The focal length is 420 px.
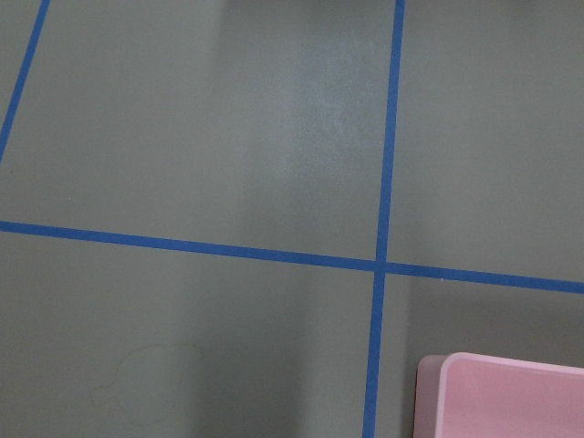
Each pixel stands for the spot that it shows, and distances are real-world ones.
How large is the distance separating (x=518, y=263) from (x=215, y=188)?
29.6 cm

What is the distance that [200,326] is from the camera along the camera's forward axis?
390mm

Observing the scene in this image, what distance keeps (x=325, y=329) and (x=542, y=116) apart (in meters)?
0.303

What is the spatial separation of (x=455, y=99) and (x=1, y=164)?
474 millimetres

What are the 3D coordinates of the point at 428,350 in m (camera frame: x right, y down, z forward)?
(0.121, 0.119, 0.376)

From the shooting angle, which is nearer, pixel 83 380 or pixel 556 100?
pixel 83 380

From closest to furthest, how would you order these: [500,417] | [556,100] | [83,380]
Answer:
1. [500,417]
2. [83,380]
3. [556,100]

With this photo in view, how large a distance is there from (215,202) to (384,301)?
0.187m

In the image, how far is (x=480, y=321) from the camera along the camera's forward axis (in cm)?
38.0

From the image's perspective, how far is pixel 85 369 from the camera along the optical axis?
386mm

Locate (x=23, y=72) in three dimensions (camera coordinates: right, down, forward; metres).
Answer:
(-0.296, -0.159, 0.461)

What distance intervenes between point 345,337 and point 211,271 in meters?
0.139

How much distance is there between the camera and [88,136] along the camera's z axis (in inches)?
17.29

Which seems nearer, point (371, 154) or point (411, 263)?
point (411, 263)

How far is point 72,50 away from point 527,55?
489 mm

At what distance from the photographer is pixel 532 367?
27.2cm

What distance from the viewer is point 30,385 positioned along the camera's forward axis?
38.4cm

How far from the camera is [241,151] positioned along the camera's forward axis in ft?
1.404

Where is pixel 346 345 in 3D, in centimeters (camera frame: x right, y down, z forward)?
(4.8, 11.5, 38.1)

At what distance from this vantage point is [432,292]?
38.8cm

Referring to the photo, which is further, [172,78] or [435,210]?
[172,78]

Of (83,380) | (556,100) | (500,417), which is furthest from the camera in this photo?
(556,100)

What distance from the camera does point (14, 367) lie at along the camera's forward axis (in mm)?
389
